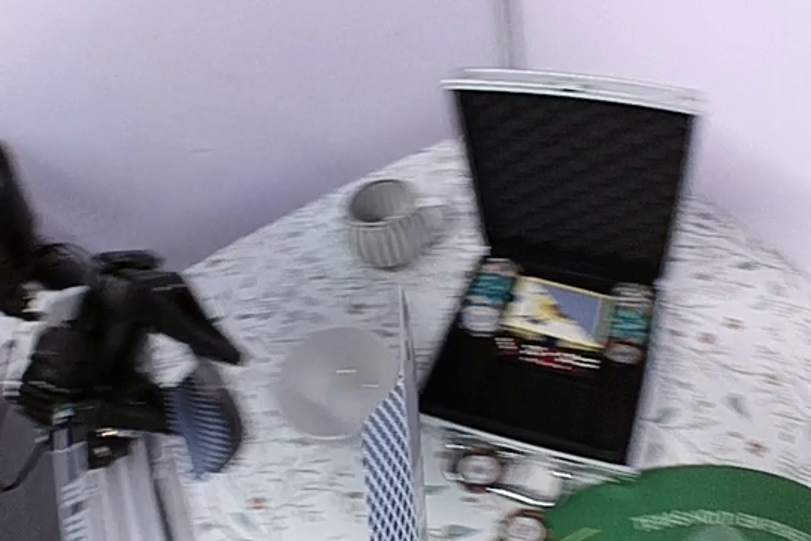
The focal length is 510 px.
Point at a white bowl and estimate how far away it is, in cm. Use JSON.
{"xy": [336, 378], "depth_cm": 48.4}
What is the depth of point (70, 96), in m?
0.492
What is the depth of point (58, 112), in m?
0.495
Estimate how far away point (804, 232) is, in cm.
46.5
